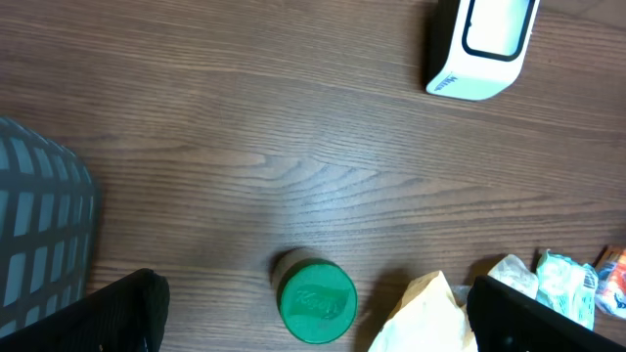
> Out of the spot at pixel 42,128 and the spot at pixel 345,47, which one is the farther away?
a. the spot at pixel 42,128 b. the spot at pixel 345,47
b.
> What depth would a depth sensor at the camera report for the spot at pixel 151,123?
a. 32.2 cm b. 50.3 cm c. 78.5 cm
a.
> From this vantage point, how far off is the spot at pixel 302,306?
a. 66.7 cm b. 25.6 cm c. 41.3 cm
b.
> How far are the spot at pixel 225,19 and the spot at pixel 43,186 from each other?
a. 63.0 cm b. 39.4 cm c. 24.7 cm
c.
> Report the depth value at the spot at pixel 225,19.
a. 34.6 cm b. 51.2 cm
a.
> How much more depth does the spot at pixel 253,313 have than the spot at pixel 43,186?
a. 14.0 cm b. 9.8 cm
a.
> Estimate the true distance between the spot at pixel 253,313 and the spot at pixel 42,128.
a. 27.5 cm b. 55.7 cm
a.
> So how far is the spot at pixel 302,306 from the spot at pixel 151,123?
a. 12.0 cm b. 23.3 cm
b.
